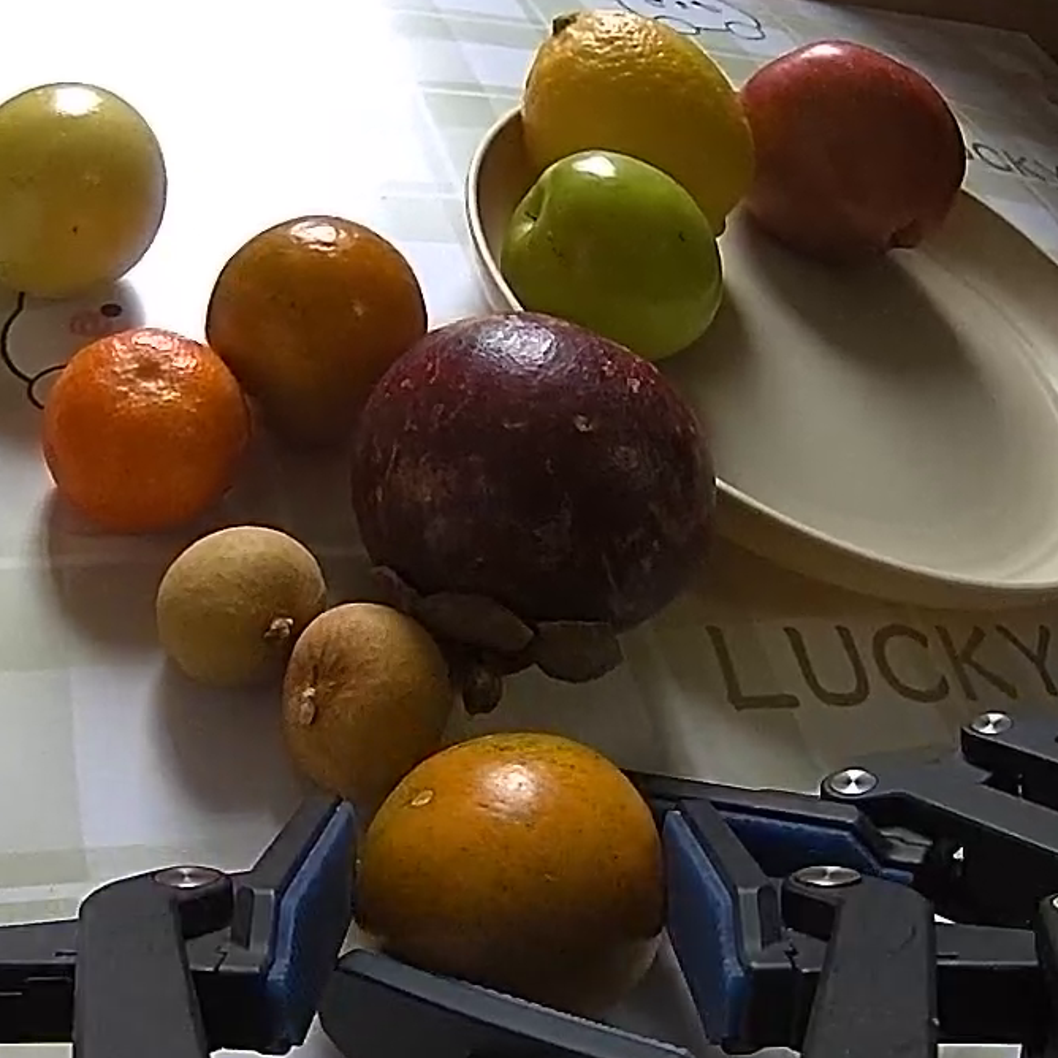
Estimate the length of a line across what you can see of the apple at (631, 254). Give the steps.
Real size ≈ 4.8 cm
Edge pixels: (515, 207), (721, 291)
Size in pixels = sqrt((721 - 515)^2 + (291 - 207)^2) = 222 px
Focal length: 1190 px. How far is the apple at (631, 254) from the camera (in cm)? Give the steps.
Distance from the camera = focal length * real size / size in pixels = 1190 * 4.8 / 222 = 25.7 cm
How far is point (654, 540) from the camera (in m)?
0.179
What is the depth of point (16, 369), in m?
0.225
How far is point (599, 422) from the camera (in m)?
0.175
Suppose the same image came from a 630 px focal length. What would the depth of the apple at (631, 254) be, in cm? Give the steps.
Distance from the camera = focal length * real size / size in pixels = 630 * 4.8 / 222 = 13.6 cm
